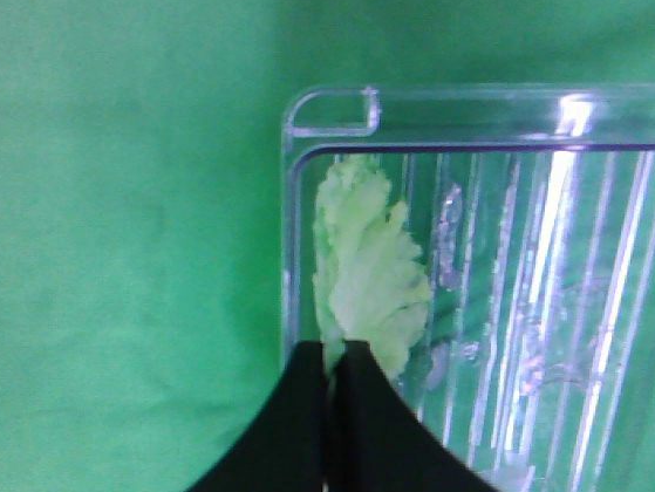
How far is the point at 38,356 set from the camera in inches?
7.88

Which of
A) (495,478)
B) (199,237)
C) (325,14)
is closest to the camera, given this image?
(325,14)

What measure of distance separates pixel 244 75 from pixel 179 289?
0.074 meters

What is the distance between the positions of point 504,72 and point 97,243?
140 mm

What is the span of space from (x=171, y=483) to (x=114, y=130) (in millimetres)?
134

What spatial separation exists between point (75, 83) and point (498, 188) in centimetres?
13.6

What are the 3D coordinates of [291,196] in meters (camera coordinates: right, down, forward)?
(-0.012, -0.016, 0.187)

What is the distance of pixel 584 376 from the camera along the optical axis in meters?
0.221

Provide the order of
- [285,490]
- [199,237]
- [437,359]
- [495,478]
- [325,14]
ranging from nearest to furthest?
[285,490], [325,14], [199,237], [437,359], [495,478]

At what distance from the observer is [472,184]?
0.191 meters

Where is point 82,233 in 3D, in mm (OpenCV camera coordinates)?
(-78, -4, 186)

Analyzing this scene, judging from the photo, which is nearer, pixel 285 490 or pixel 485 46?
pixel 285 490

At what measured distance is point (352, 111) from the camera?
0.180 m

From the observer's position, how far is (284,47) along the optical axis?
6.74 inches

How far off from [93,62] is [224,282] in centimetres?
7.9

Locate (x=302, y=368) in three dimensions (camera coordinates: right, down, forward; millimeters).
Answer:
(-4, 22, 103)

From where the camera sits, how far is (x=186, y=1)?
0.540 feet

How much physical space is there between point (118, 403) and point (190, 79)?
0.385ft

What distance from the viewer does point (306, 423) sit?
86 millimetres

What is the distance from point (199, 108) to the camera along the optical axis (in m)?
0.175

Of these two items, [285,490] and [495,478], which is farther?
[495,478]

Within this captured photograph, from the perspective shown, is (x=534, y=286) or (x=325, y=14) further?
(x=534, y=286)

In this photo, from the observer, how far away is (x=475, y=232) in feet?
0.647
